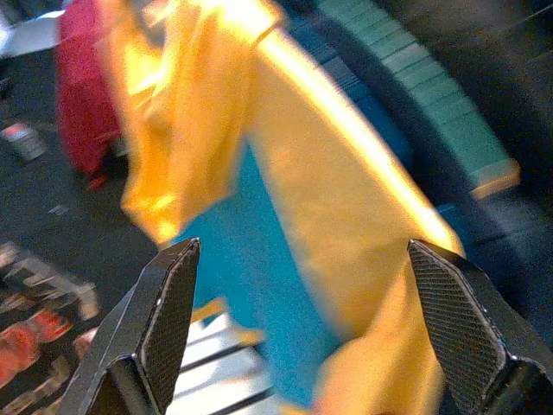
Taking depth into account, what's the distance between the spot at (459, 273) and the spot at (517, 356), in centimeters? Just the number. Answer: 2.3
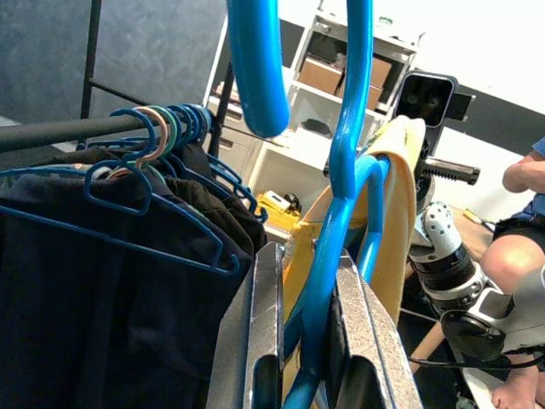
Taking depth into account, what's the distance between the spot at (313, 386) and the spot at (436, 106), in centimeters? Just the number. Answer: 29.3
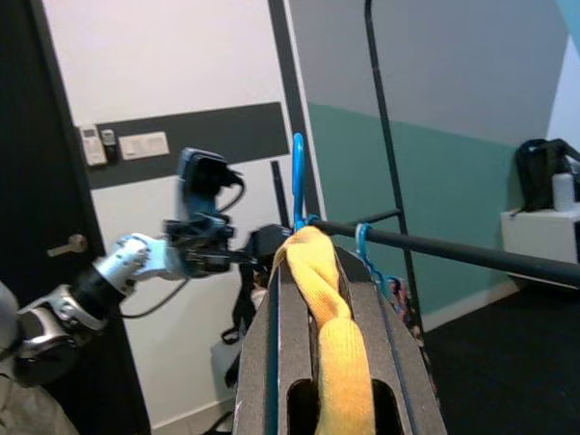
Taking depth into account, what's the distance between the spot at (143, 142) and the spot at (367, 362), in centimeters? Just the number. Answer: 130.1
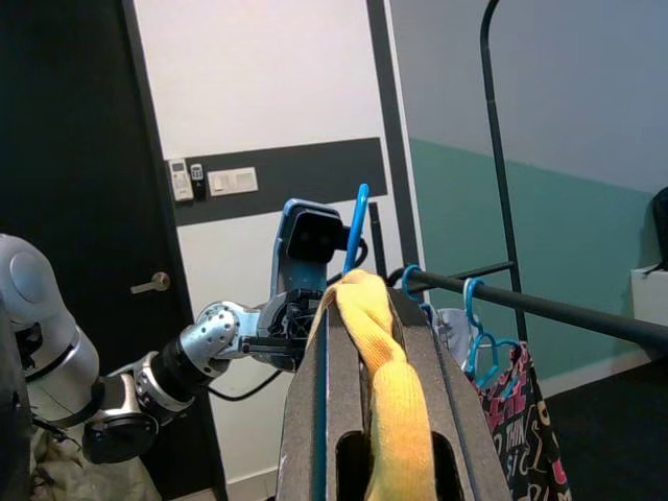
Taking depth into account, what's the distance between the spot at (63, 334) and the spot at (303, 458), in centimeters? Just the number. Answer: 36.8
